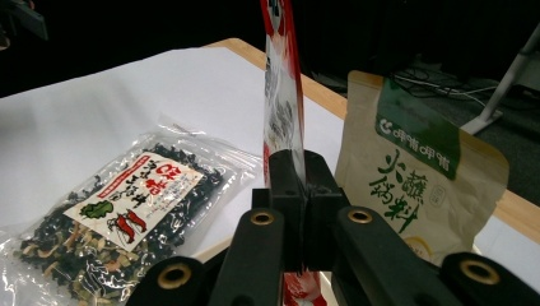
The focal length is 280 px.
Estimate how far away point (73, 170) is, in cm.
38.4
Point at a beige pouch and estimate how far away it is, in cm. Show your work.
Pixel: (418, 172)
Opposite edges: (344, 129), (487, 221)
Apparent size = √((487 - 344)² + (221 - 129)²) = 170 px
Physical size ≈ 12.2 cm
Distance = focal length · physical size / apparent size = 280 · 12.2 / 170 = 20.1 cm
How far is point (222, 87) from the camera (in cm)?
53.3
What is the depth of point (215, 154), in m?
0.382
